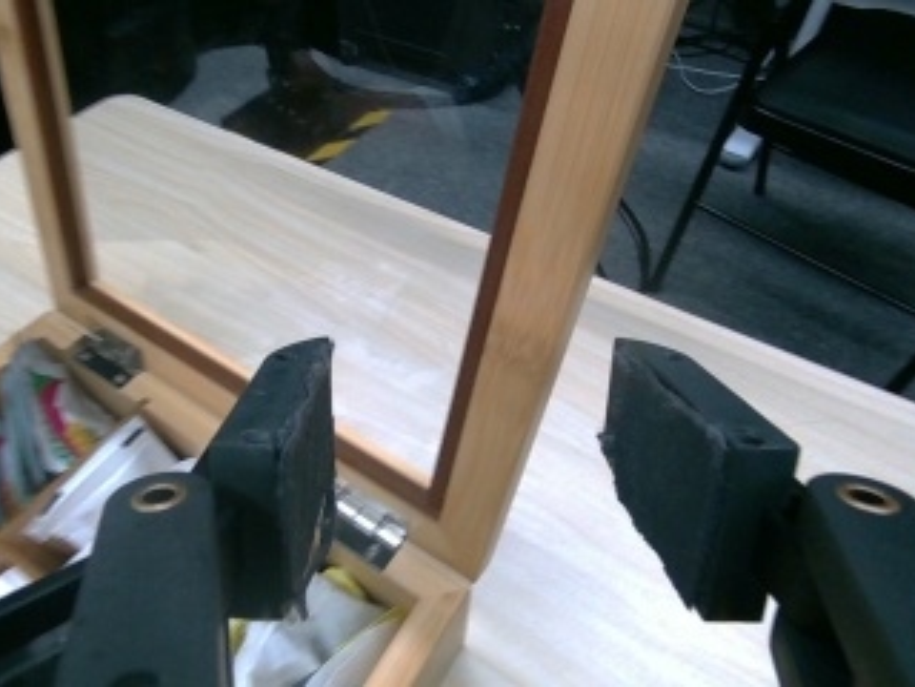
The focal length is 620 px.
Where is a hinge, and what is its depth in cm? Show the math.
Position in the image: (373, 533)
Opposite edges: (345, 546), (376, 504)
Span in pixels = sqrt((376 - 345)**2 + (546 - 504)**2) = 52 px
Real span ~ 1.8 cm
Depth = focal length * real span / span in pixels = 620 * 1.8 / 52 = 21.5 cm
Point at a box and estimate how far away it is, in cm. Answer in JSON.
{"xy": [604, 41], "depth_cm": 11.6}
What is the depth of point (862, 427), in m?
0.320
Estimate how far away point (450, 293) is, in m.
0.174
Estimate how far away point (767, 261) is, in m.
1.281
